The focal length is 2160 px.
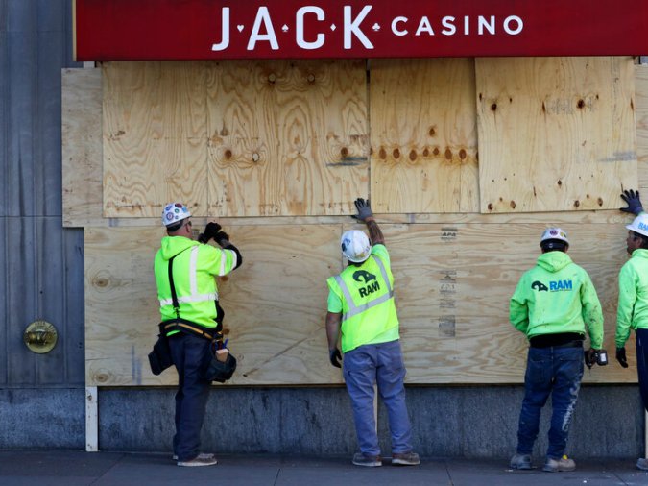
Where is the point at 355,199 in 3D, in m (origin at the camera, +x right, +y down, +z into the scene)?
(0.27, -0.38, 18.72)

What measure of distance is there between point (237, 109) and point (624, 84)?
11.1ft

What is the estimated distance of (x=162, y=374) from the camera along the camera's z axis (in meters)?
18.7

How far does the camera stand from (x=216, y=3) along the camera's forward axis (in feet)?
55.6

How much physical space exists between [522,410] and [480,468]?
69 cm

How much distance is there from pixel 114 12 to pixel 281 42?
1.34 metres

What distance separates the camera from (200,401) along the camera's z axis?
17537 millimetres

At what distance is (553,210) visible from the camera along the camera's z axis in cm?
1875

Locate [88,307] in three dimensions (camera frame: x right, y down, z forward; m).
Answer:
(-2.03, 0.56, 18.70)

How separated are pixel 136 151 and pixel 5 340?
2033 millimetres

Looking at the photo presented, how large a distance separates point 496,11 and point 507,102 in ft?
6.49

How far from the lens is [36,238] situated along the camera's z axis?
62.2ft

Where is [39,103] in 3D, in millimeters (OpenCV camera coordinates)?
(-2491, -1225, 18954)

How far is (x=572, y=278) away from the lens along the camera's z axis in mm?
17295

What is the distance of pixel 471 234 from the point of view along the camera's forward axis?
18.7 meters

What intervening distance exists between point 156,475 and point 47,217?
3.13 metres

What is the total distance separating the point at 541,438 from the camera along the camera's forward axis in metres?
19.0

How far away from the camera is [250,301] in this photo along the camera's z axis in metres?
18.8
